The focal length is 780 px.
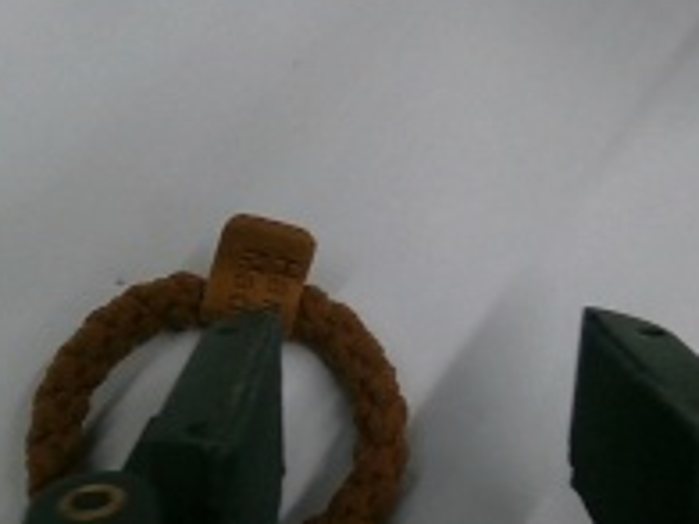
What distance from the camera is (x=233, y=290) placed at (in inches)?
4.64

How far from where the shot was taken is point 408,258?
0.133 meters

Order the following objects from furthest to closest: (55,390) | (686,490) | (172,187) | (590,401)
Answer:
(172,187) > (55,390) > (590,401) > (686,490)

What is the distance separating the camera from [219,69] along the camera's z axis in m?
0.145

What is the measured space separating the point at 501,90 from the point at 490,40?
1.1 centimetres

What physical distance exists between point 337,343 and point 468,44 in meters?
0.068

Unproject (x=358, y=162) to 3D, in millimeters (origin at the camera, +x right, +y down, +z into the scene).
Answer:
(2, -18, 140)

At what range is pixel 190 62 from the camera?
145 mm

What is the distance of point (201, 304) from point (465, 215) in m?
0.049

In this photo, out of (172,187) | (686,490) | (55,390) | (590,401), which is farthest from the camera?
(172,187)

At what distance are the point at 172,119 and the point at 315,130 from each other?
0.083 ft

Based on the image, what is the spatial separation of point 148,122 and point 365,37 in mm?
44

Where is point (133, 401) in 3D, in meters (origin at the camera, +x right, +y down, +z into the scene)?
(-0.033, 0.022, 0.120)

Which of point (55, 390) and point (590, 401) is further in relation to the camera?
point (55, 390)

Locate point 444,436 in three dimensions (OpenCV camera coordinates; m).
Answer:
(0.015, 0.028, 0.123)

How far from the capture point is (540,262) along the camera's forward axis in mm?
136

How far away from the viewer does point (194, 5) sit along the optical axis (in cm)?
15.0

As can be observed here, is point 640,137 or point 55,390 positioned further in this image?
point 640,137

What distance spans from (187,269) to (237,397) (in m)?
0.057

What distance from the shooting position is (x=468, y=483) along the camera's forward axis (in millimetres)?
120

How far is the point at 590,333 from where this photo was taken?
0.307 ft

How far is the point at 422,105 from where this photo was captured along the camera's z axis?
0.477ft
